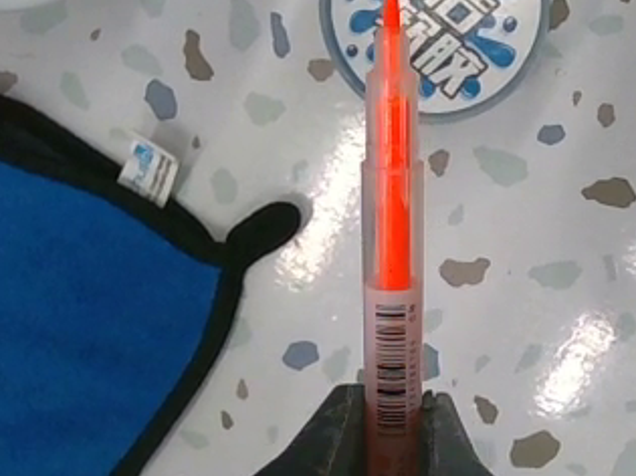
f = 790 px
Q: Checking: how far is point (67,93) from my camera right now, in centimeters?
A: The depth is 32.8 cm.
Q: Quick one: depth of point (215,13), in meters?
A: Estimated at 0.306 m.
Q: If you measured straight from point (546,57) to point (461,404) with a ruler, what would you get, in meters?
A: Approximately 0.139 m.
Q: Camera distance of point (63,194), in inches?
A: Roughly 12.6 in from the viewpoint.
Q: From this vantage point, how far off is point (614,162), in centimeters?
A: Point (614,162) sits about 27.7 cm away.
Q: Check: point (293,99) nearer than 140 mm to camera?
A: no
